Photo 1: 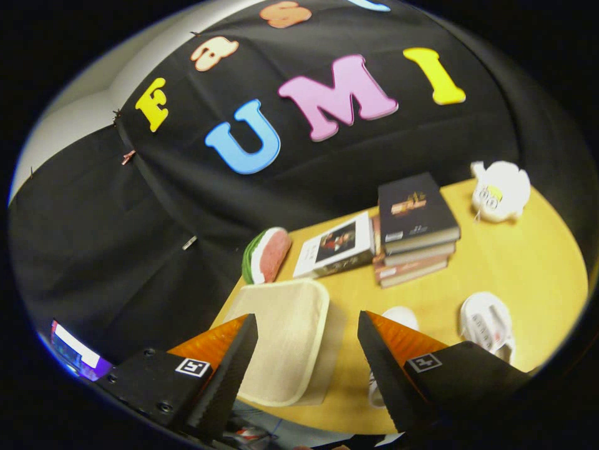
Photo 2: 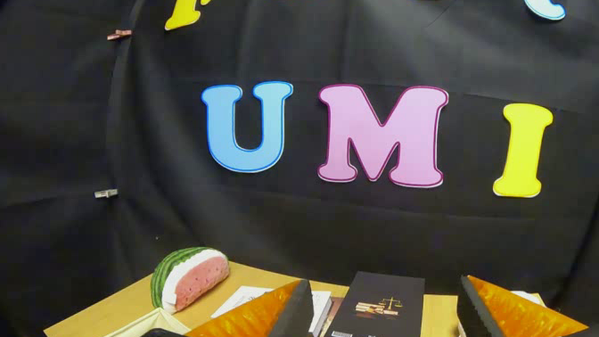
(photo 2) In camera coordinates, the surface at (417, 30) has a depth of 67.4 centimetres.
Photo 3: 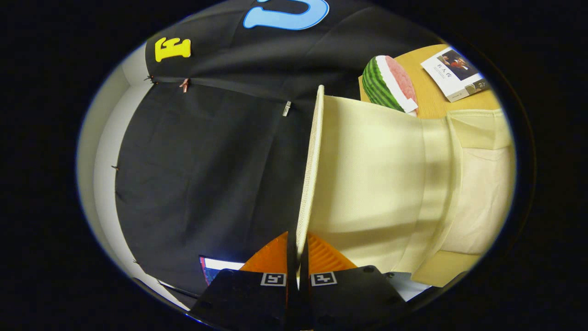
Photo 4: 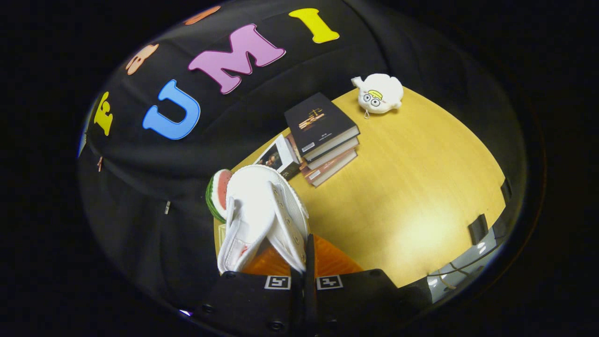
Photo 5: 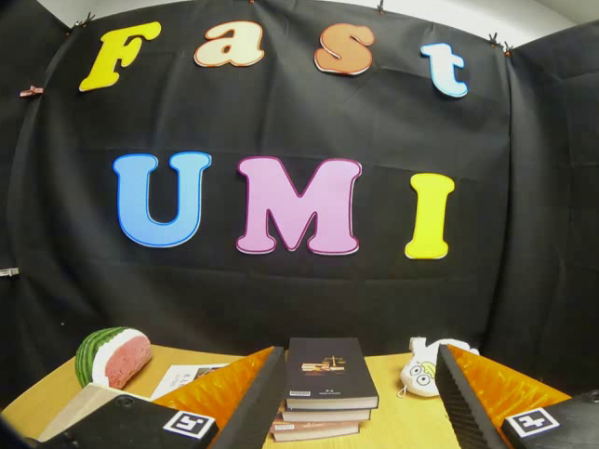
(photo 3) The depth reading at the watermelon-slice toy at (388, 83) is 26.2 centimetres.
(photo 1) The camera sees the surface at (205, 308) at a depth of 97.9 centimetres.
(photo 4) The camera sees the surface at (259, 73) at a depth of 50.9 centimetres.
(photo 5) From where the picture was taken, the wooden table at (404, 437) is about 39.9 centimetres away.
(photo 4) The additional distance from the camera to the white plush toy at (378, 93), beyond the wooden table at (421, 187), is 9.2 centimetres.
